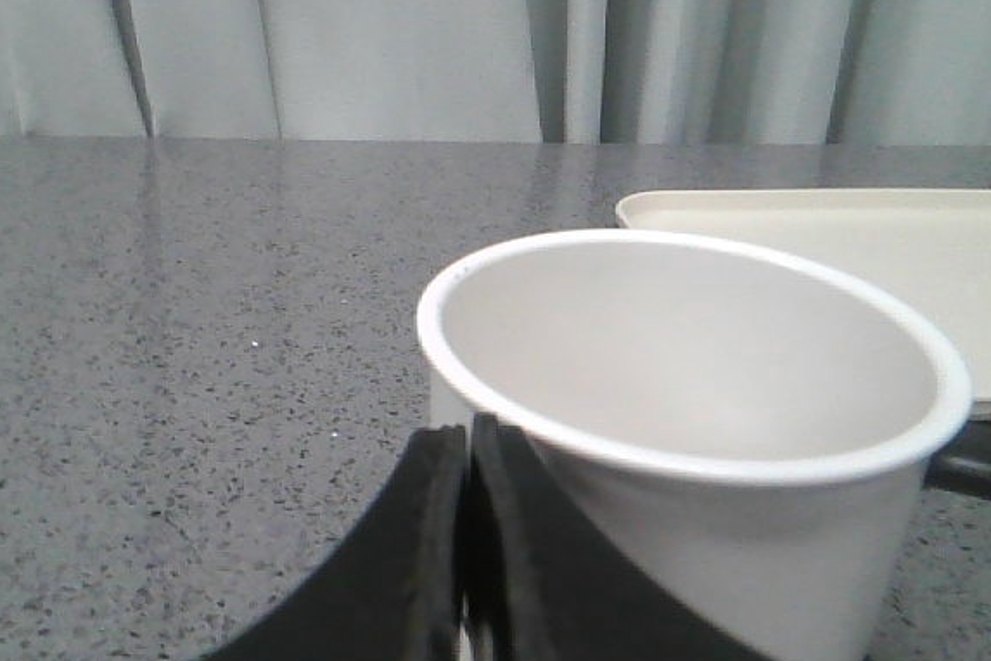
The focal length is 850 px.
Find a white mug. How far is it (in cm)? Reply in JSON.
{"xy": [739, 407], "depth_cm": 19.4}
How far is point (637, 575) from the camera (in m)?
0.07
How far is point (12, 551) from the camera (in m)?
0.22
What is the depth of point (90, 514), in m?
0.23
